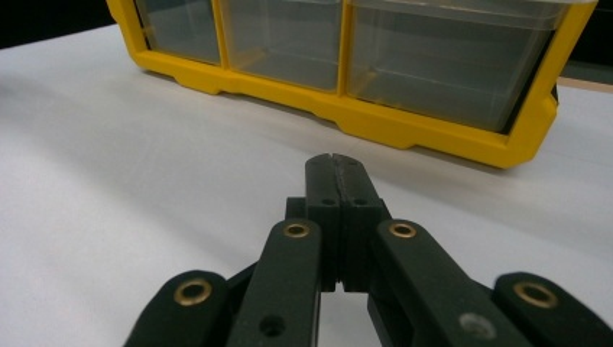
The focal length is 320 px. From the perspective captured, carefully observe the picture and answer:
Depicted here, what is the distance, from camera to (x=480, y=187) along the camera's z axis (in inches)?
7.99

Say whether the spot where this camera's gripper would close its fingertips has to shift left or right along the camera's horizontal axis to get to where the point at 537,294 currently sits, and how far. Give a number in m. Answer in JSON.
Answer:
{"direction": "right", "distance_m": 0.034}

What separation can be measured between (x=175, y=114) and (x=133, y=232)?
0.137 m

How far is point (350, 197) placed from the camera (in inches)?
3.42

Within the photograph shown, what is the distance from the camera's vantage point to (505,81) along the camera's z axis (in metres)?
0.188

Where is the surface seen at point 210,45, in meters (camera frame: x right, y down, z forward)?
(-0.090, -0.120, 0.295)

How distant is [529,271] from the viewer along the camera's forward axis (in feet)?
0.505

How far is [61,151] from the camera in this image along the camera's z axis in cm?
23.4

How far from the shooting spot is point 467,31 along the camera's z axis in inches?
7.15

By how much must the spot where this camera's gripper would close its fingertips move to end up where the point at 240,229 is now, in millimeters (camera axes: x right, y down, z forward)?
(-45, 25, 64)

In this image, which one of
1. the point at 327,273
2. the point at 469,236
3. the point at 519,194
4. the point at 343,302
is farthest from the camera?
the point at 519,194

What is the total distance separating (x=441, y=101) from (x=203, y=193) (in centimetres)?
17.0

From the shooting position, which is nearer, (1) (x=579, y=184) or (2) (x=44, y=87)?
(1) (x=579, y=184)

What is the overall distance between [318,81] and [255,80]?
63mm

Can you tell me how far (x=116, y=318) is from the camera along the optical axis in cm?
13.6

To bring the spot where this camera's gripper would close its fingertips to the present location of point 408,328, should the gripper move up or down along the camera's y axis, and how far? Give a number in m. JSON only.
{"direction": "down", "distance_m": 0.027}

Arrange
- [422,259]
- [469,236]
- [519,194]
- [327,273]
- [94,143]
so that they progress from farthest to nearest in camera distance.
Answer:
[94,143]
[519,194]
[469,236]
[327,273]
[422,259]

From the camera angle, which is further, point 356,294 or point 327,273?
point 356,294

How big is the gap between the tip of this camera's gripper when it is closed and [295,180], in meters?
0.098

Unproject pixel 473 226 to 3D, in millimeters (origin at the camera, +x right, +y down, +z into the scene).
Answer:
(95, 30, 177)

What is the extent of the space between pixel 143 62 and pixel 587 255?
40.4 cm

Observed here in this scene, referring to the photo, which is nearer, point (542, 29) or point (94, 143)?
point (542, 29)

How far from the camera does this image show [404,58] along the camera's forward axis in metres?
0.211

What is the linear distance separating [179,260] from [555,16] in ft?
0.735

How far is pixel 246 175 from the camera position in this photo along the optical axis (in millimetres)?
213

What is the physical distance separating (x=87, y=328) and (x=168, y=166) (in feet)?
0.369

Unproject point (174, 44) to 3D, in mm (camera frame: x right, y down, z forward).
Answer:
(-135, -132, 321)
